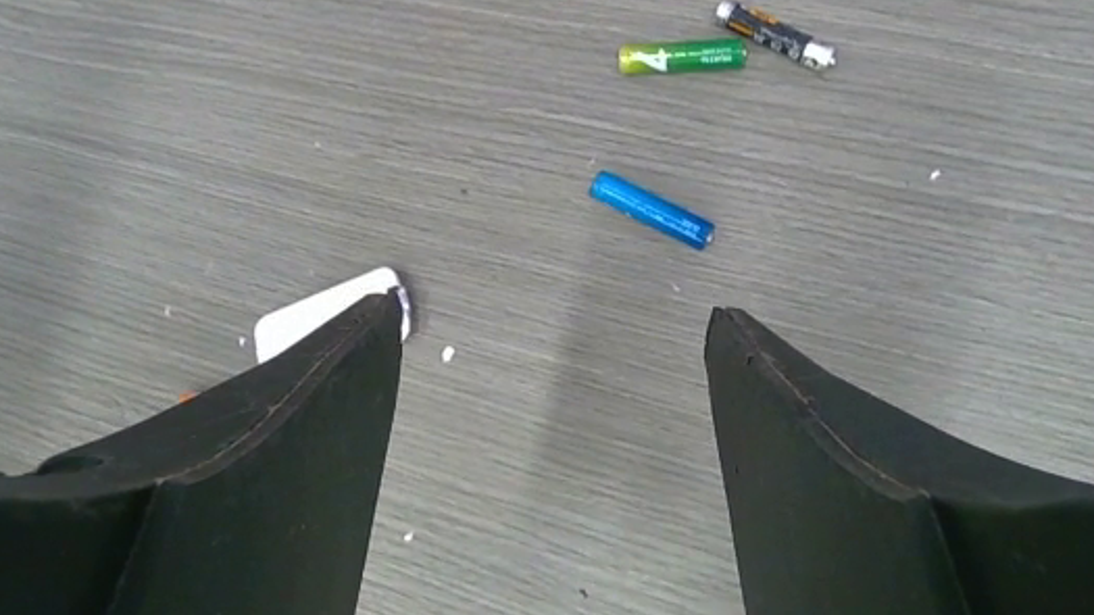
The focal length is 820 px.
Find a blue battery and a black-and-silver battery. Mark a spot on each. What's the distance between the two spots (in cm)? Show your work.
Blue battery: pixel (638, 203), depth: about 27.1 cm
Black-and-silver battery: pixel (740, 19), depth: about 27.7 cm
Gap in the image plane: about 7.2 cm
Depth gap = 27.7 - 27.1 = 0.6 cm
Straight-line distance = sqrt(gap in the image plane^2 + depth gap^2) = sqrt(7.2^2 + 0.6^2) = 7.2 cm
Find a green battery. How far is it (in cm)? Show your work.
Location: (703, 55)
Edges: (620, 59), (747, 54)
Size in the image = sqrt((747 - 620)^2 + (59 - 54)^2) = 127 px
Physical size: about 4.3 cm
Distance from the camera = focal length * physical size / size in the image = 820 * 4.3 / 127 = 27.8 cm
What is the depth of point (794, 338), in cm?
26.2
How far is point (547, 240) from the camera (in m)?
0.284
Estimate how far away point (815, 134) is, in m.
0.273
